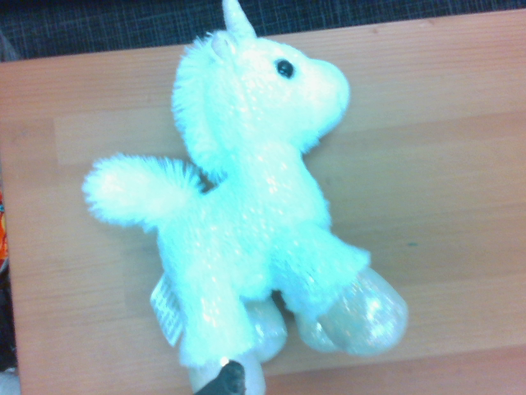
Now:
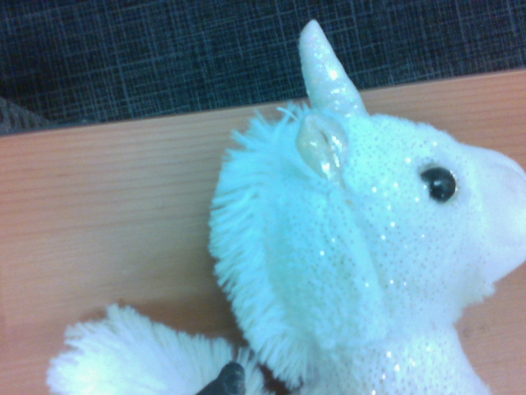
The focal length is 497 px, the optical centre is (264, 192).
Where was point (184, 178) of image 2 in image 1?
[161, 83]
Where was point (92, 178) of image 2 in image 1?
[109, 82]
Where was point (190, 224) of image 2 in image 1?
[164, 110]
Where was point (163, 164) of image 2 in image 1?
[149, 76]
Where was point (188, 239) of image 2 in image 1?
[163, 118]
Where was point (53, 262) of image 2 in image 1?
[87, 129]
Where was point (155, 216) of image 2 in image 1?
[145, 105]
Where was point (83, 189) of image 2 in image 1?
[104, 88]
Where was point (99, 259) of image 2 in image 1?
[112, 128]
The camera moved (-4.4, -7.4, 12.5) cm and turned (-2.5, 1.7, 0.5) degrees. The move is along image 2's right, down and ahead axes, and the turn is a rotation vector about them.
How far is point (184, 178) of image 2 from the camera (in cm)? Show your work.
Same point in image 1: (161, 83)
Lens distortion: small
With the camera's turn undone = (161, 83) rotated by (2.5, -1.7, -0.5) degrees = (143, 60)
Shift in y = 60 - 178 = -118 px
Pixels from centre = 60 - 192 = -132 px
Depth = (focal length × move down - pixels from centre × move ahead) / shift = (497 × (-7.4) - (-132) × 12.5) / (-118) = (-3677.8 - (-1650)) / (-118) = -2027.8 / (-118) = 17.2 cm
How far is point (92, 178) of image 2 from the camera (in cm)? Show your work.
Same point in image 1: (109, 82)
Lens distortion: small
With the camera's turn undone = (109, 82) rotated by (2.5, -1.7, -0.5) degrees = (90, 59)
Shift in y = 59 - 178 = -119 px
Pixels from centre = 59 - 192 = -133 px
Depth = (focal length × move down - pixels from centre × move ahead) / shift = (497 × (-7.4) - (-133) × 12.5) / (-119) = (-3677.8 - (-1662.5)) / (-119) = -2015.3 / (-119) = 16.9 cm
